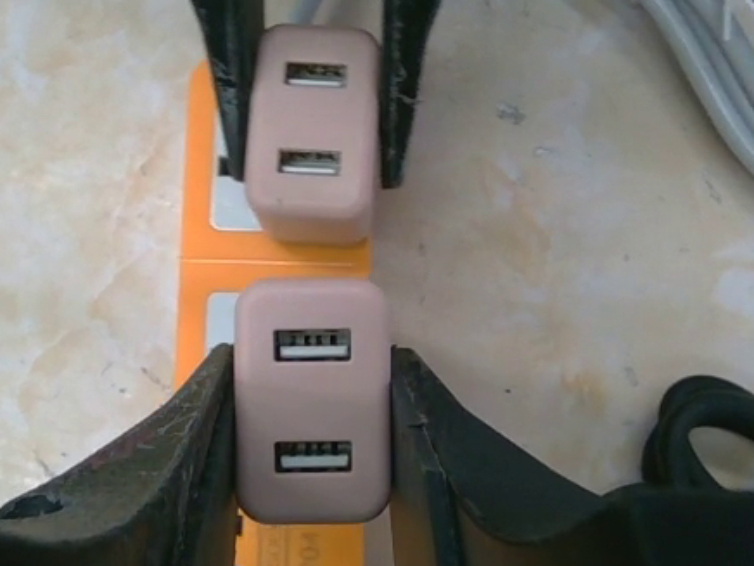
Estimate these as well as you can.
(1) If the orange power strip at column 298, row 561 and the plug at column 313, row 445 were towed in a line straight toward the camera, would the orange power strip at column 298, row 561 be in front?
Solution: No
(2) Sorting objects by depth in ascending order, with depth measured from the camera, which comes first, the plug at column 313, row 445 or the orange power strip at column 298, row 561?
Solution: The plug
